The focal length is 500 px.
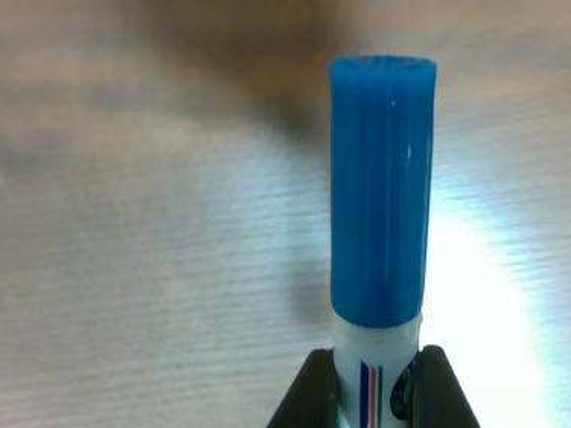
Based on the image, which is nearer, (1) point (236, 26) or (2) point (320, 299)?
(1) point (236, 26)

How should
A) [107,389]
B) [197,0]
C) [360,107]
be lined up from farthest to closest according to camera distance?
1. [107,389]
2. [197,0]
3. [360,107]

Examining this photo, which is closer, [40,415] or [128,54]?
[128,54]

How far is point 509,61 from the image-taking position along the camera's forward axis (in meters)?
0.119

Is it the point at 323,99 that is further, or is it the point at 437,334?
the point at 437,334

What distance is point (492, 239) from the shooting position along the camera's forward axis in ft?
0.462

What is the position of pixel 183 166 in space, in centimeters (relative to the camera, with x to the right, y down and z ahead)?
(-2.7, -1.3, 13.9)

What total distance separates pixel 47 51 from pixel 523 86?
11.9cm

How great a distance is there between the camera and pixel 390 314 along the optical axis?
0.073m

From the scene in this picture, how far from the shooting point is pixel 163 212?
145 millimetres

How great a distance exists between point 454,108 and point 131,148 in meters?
0.086

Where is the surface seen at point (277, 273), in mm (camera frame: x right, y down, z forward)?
(-2, 18, 151)

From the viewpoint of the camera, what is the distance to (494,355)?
15.9cm

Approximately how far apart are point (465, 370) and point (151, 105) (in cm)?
12.8

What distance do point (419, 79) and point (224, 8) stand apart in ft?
0.237

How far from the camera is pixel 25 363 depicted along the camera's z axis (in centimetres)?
17.2

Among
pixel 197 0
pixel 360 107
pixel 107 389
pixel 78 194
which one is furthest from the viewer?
pixel 107 389

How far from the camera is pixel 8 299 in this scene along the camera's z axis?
6.34 inches

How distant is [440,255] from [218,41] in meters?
0.086

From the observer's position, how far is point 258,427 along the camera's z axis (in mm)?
179

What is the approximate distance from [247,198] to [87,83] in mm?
49

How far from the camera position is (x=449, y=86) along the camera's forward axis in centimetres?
12.3

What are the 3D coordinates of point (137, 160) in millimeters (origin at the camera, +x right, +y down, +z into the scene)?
(-38, -14, 139)
